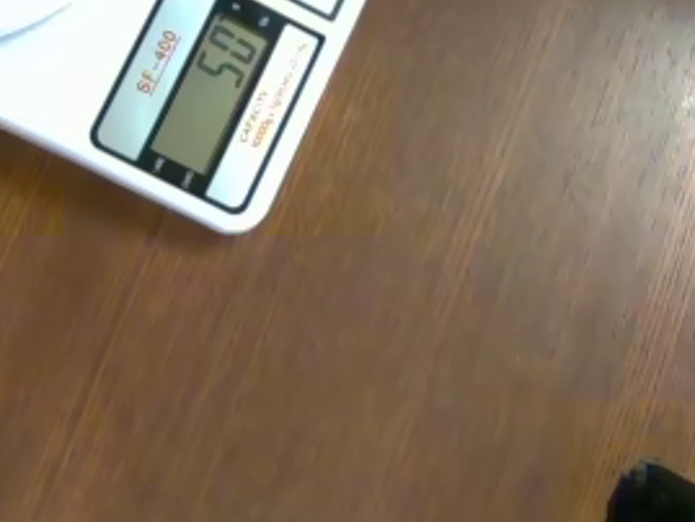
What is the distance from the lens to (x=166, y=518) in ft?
0.899

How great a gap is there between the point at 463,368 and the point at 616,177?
8.8cm

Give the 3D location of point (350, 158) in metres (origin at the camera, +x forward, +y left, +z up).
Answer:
(0.294, 0.000, 0.036)

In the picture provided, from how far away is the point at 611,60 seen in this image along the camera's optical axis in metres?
0.314

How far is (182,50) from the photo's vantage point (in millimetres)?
266

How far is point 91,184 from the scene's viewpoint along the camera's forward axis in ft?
0.910

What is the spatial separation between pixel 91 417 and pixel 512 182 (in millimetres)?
165

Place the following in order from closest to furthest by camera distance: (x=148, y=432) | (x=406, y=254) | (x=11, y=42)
(x=11, y=42)
(x=148, y=432)
(x=406, y=254)

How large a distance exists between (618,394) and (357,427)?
91 millimetres

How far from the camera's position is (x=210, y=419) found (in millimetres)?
279

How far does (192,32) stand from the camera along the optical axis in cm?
26.7

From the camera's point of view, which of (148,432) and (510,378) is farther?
(510,378)

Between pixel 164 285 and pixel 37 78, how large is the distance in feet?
0.261

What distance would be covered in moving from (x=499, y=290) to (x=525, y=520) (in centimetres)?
7.7

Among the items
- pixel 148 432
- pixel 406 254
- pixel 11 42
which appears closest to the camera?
pixel 11 42

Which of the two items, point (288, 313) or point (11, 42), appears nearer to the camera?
point (11, 42)

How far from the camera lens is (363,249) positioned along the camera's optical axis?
0.960 feet

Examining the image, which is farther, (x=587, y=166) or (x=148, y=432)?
(x=587, y=166)

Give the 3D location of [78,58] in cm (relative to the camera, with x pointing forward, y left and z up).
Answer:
(25.7, 8.6, 6.5)

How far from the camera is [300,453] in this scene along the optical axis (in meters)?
0.284

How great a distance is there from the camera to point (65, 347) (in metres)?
0.272

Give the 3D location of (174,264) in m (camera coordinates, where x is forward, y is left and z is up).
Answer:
(0.281, 0.059, -0.001)

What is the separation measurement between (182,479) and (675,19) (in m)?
0.240
